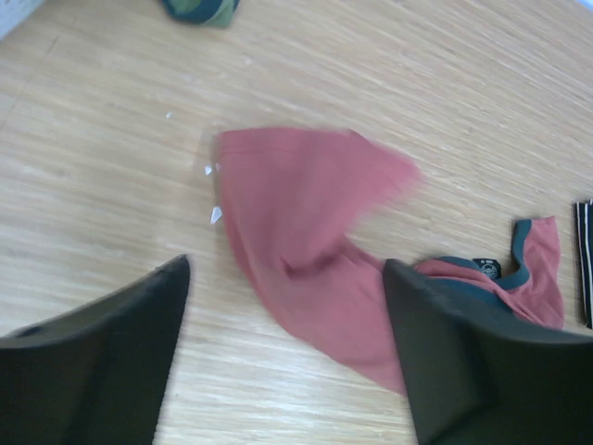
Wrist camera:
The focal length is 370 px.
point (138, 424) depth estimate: 97 mm
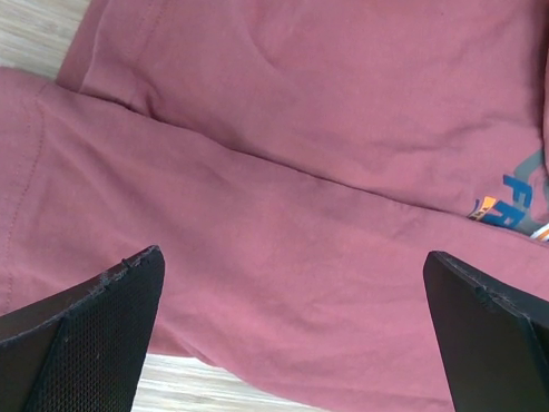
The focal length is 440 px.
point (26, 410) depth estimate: 77 mm
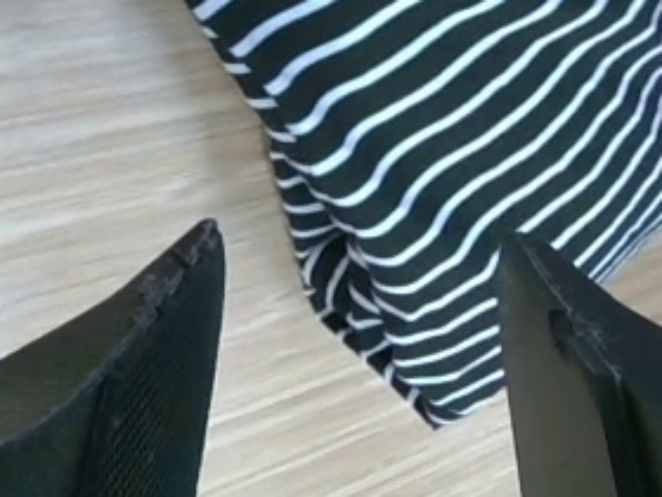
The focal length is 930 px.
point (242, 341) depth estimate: 277 mm
